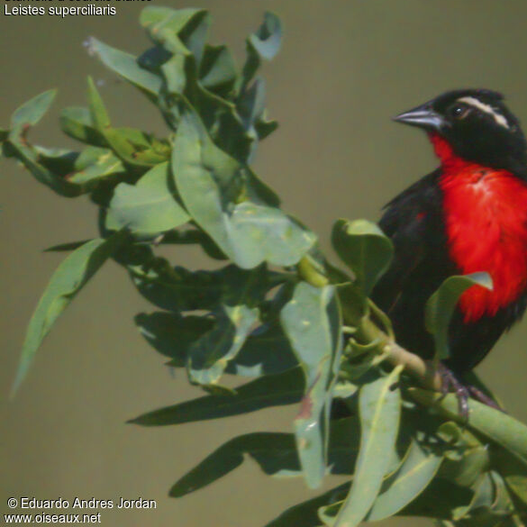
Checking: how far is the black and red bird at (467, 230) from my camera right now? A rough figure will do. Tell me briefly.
47 centimeters or so.
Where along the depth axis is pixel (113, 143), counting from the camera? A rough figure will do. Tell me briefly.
Close to 29 centimeters.
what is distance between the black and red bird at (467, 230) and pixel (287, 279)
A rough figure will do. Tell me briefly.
About 18 centimeters apart.
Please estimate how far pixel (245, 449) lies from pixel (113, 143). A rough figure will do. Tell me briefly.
Roughly 8 centimeters in a straight line.
